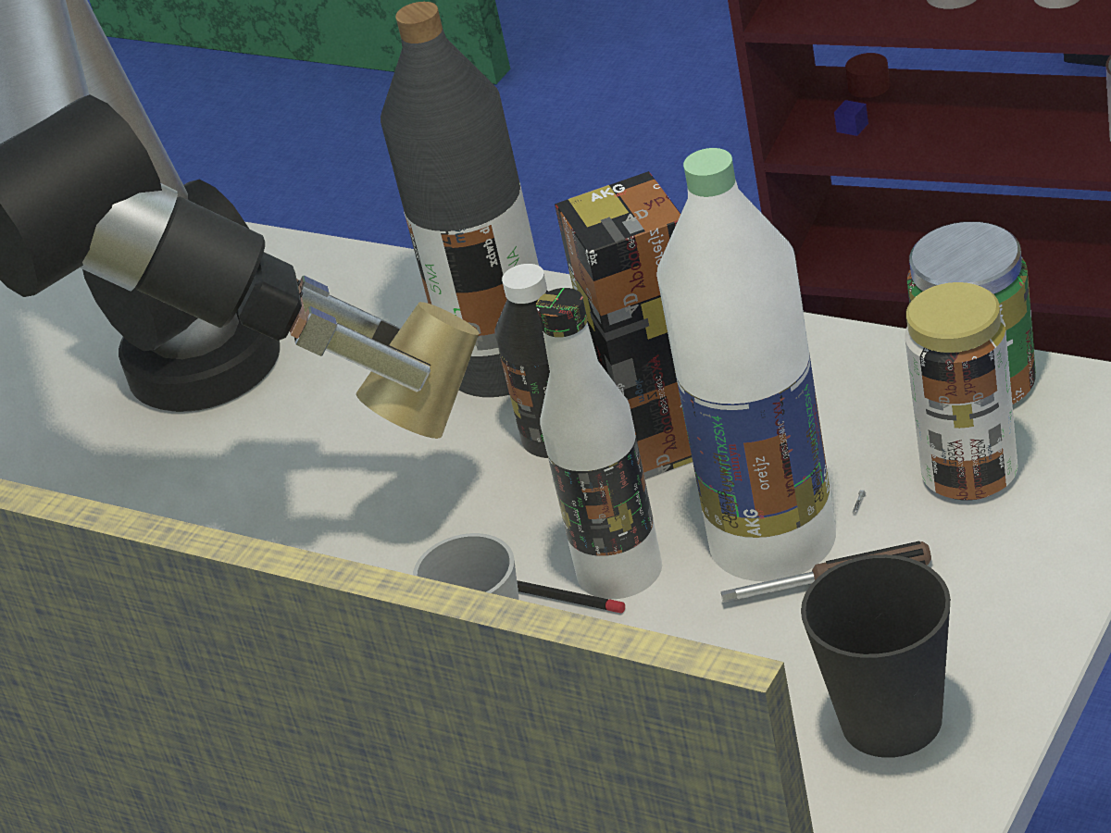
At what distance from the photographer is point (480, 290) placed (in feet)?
6.11

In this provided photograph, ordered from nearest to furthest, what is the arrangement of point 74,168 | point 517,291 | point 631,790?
point 631,790 < point 74,168 < point 517,291

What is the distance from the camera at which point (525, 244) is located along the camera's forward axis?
186.9cm

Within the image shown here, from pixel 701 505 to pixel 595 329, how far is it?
14.7 cm

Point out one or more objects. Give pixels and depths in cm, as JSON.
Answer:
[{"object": "cup", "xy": [876, 621], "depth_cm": 158.3}, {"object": "bottle", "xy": [594, 458], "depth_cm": 164.5}]

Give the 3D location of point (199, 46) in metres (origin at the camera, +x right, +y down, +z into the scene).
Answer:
(-0.590, -0.613, 4.191)

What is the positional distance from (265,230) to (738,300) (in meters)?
0.71

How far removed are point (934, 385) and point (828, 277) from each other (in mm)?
1392

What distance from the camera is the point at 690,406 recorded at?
1640mm

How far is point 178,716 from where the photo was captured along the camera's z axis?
1361 millimetres

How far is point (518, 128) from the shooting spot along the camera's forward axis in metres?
3.82

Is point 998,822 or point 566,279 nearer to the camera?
point 998,822

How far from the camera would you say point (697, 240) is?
1563mm

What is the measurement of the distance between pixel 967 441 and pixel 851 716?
243 millimetres

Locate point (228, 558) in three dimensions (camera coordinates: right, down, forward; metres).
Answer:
(-0.162, 0.070, 1.247)

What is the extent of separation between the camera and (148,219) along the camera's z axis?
5.401 ft

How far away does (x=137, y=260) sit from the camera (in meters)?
1.65

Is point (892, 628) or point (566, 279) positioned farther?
point (566, 279)
